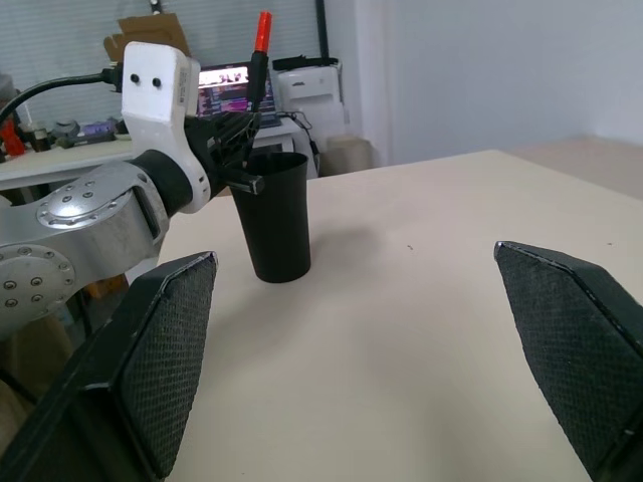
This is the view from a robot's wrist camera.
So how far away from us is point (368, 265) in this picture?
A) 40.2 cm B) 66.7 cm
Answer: A
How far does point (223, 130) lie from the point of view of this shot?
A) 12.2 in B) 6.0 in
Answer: A
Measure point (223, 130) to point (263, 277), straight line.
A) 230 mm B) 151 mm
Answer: B
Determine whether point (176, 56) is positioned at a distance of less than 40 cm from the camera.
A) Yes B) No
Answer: A
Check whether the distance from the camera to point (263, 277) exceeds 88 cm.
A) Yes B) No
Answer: B
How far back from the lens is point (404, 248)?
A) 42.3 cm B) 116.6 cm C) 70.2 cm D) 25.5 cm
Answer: A
